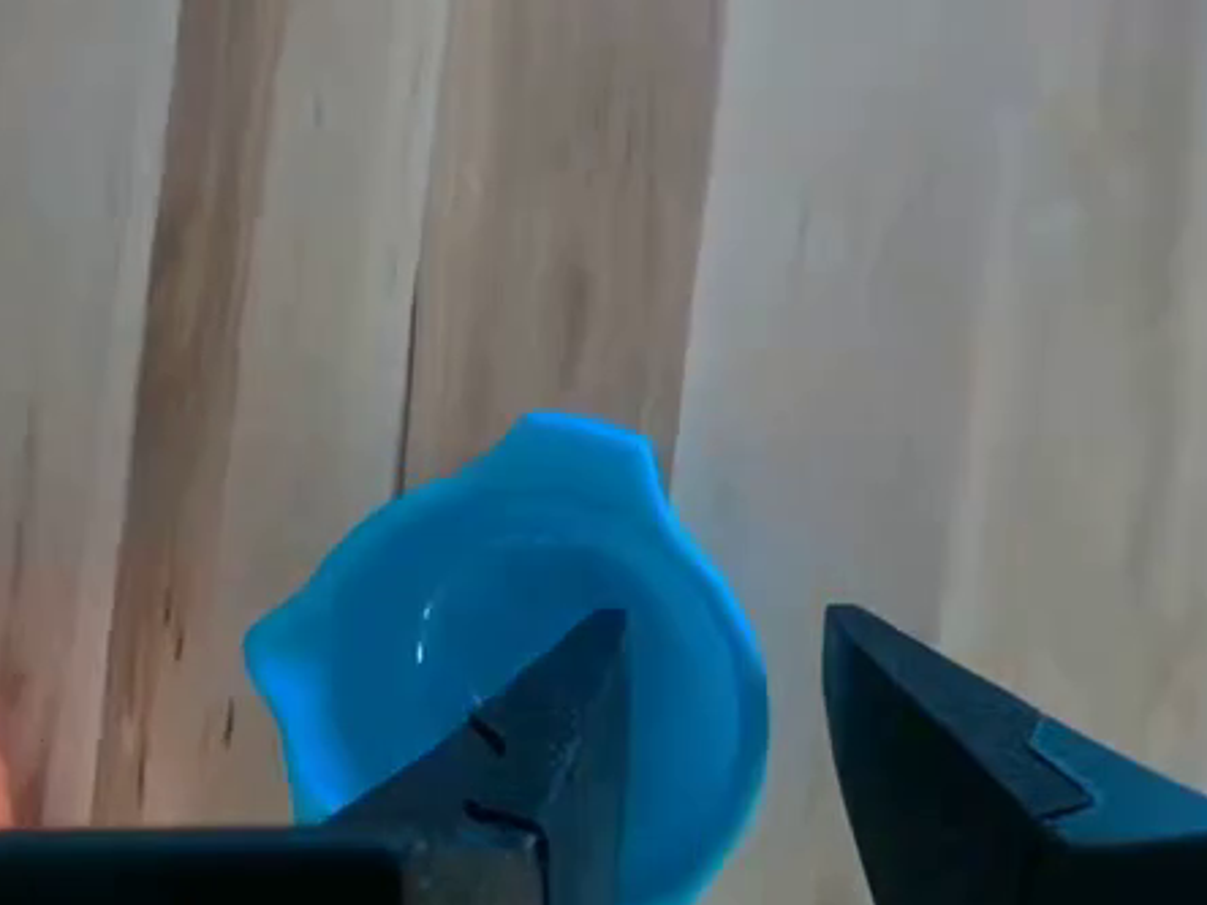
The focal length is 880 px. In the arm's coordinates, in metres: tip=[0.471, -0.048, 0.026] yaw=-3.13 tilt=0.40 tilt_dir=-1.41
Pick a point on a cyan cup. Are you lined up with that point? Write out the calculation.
Cyan cup: pixel (542, 539)
Where the gripper would land: (738, 642)
Offset right in the picture: about -0.026 m
Offset up in the picture: about 0.013 m
Picture right, in the arm's axes = (cos(yaw), sin(yaw)) = (cos(-3.13), sin(-3.13)) = (-1.000, -0.012)
Picture up, in the arm's axes = (-sin(yaw), cos(yaw)) = (0.012, -1.000)
Move = offset right * picture right + offset up * picture up = -0.026 * (-1.000, -0.012) + 0.013 * (0.012, -1.000) = (0.026, -0.013) m
Goal = tip + move = (0.471, -0.048) + (0.026, -0.013) = (0.497, -0.061) m
Length of the move = sqrt(0.026^2 + (-0.013)^2) = 0.029 m
Lined up (within 0.02 m)? 0.029 >= 0.02, so no
